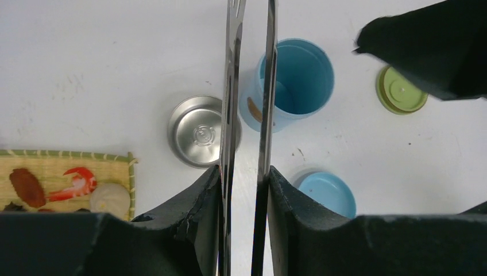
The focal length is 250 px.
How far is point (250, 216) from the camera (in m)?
0.443
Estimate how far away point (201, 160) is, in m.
0.432
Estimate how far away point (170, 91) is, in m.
0.444
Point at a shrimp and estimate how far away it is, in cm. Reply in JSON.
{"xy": [83, 180], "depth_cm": 38.9}
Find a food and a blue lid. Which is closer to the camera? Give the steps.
Food: pixel (29, 191), depth ≈ 37.1 cm
Blue lid: pixel (323, 187), depth ≈ 46.3 cm
Compare the depths: 37.1 < 46.3
Closer to the camera: food
